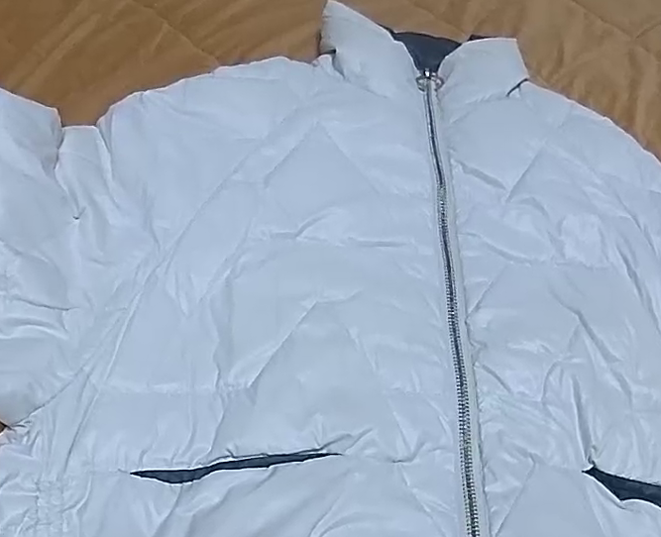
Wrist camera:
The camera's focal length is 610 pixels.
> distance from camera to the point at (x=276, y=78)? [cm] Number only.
63.1
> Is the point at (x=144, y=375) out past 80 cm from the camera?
No.
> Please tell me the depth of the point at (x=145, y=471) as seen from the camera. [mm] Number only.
372
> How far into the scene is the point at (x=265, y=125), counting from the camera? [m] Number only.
0.591
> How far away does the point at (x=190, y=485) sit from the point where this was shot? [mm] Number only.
364
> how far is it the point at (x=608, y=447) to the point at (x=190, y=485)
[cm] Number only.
31.3
